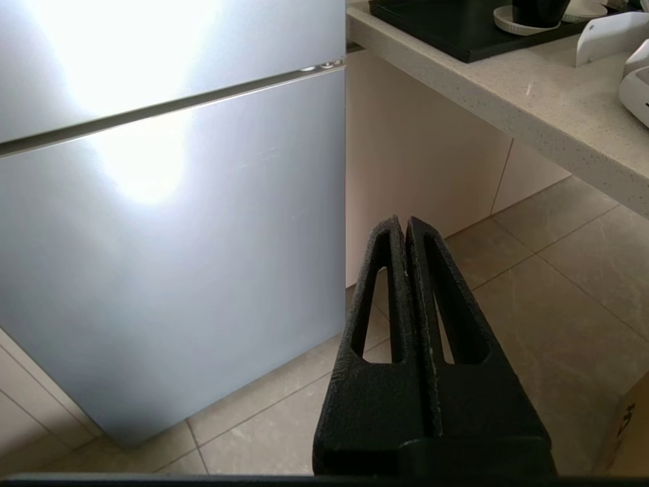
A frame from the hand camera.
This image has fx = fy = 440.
1. checking depth order, pixel column 601, row 134 or pixel column 176, row 95 nearer the camera?
pixel column 601, row 134
2. What depth does the camera see pixel column 66, row 168 at in centimetres?
60.5 cm
3. Find the distance between pixel column 221, row 135 and pixel column 601, row 134. Report lengths in centimetres.
51.4 cm
